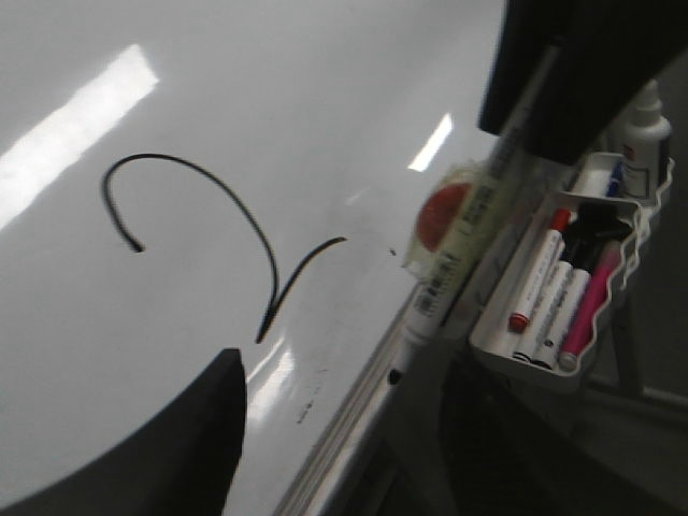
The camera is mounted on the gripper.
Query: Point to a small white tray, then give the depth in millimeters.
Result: <559, 291>, 437 millimetres
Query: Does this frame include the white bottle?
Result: yes
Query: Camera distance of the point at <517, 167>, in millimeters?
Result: 169 millimetres
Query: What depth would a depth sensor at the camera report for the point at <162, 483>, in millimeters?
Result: 66 millimetres
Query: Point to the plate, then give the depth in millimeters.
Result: no plate in this image
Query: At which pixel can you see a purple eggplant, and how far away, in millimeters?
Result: not in the image
